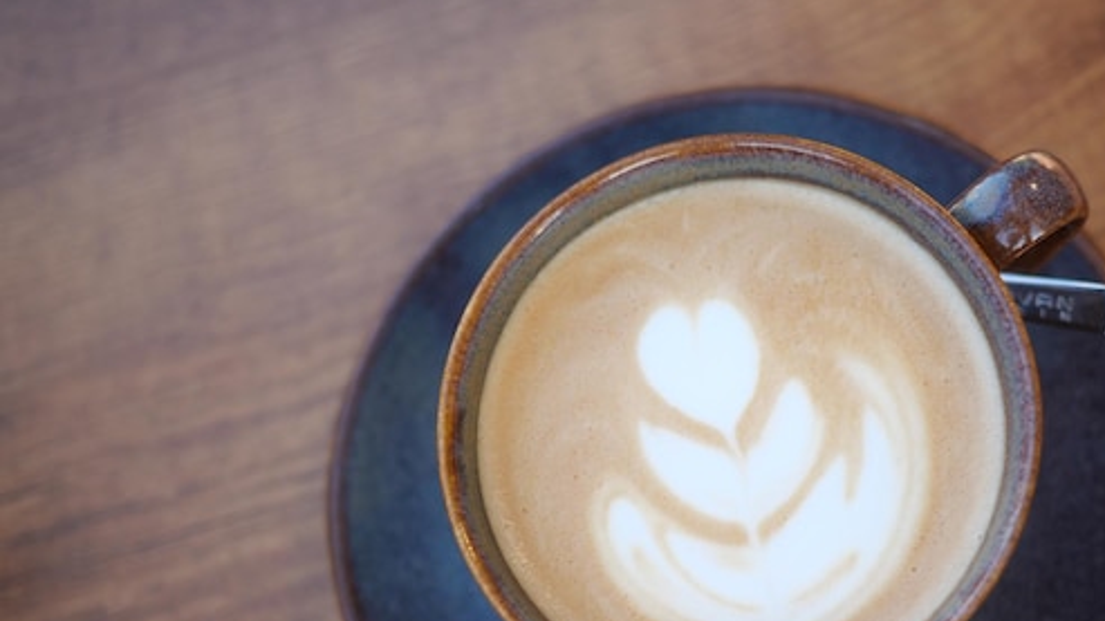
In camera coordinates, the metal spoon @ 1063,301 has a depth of 0.299 m.
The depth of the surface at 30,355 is 0.339 m.
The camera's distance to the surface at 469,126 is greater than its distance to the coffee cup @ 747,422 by 0.046 m.
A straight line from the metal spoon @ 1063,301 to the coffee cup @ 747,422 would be 0.056 m long.
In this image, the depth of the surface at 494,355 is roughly 0.291 m.
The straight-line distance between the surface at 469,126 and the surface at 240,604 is 0.095 m.
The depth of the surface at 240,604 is 0.331 m.
